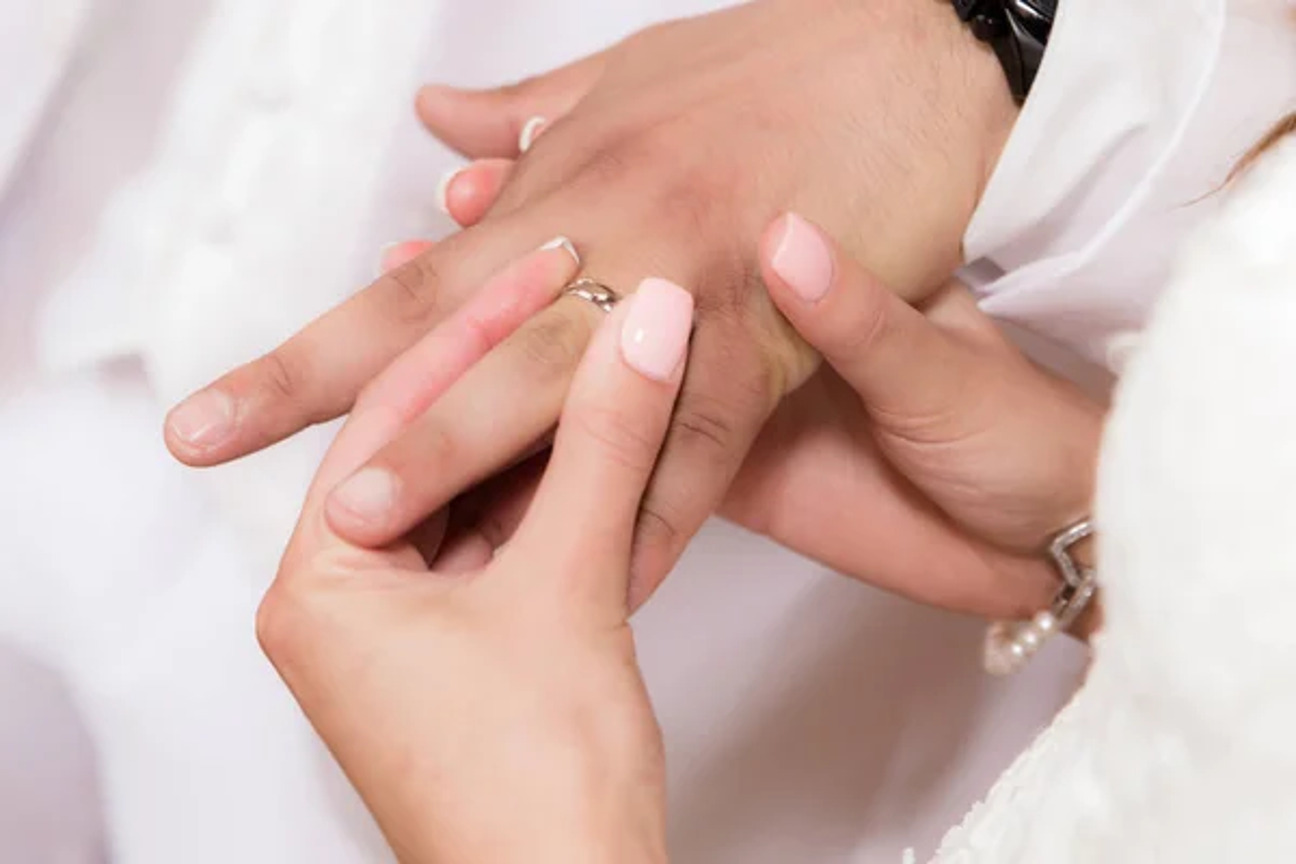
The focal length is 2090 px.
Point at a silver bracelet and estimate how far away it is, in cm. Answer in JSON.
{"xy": [1050, 618], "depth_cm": 43.3}
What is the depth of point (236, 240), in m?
0.448
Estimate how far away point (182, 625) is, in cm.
43.9
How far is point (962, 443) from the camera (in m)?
0.397
